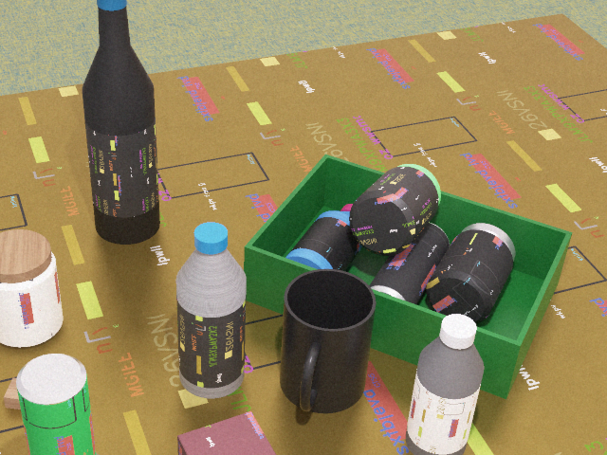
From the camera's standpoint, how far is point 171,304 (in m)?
1.087

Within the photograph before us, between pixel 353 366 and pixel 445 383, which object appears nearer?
pixel 445 383

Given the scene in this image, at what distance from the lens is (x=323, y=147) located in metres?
1.342

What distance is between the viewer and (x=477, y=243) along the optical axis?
1078mm

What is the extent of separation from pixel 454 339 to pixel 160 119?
0.658m

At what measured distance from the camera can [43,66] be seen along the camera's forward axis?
3.274m

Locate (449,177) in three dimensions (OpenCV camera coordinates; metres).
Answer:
(0.189, -0.065, 1.302)

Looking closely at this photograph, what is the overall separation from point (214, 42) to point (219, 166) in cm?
225.0

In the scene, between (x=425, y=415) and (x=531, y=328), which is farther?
(x=531, y=328)

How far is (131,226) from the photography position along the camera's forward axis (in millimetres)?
1147

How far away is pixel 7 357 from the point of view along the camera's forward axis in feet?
3.325

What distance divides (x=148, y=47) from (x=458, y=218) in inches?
96.00

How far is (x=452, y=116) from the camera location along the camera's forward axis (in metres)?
1.421

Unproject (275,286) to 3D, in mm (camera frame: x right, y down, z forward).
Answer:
(-30, 63, 1065)

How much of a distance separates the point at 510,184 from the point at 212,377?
52.5cm

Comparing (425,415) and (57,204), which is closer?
(425,415)

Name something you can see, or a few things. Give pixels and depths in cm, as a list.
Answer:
- bottle (120, 134): 106.8 cm

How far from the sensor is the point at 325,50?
1553mm
